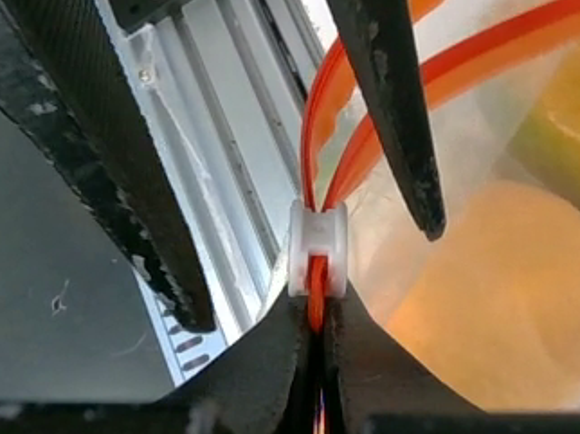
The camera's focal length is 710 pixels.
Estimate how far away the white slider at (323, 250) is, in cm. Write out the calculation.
Actual size ≈ 1.1 cm
Opposite edges: (289, 250), (346, 250)
Apparent size = 346 − 289 = 57 px
Depth = focal length × actual size / apparent size = 710 × 1.1 / 57 = 13.7 cm
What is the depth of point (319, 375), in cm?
10.7
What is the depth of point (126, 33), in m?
0.445
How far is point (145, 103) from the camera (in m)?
0.437
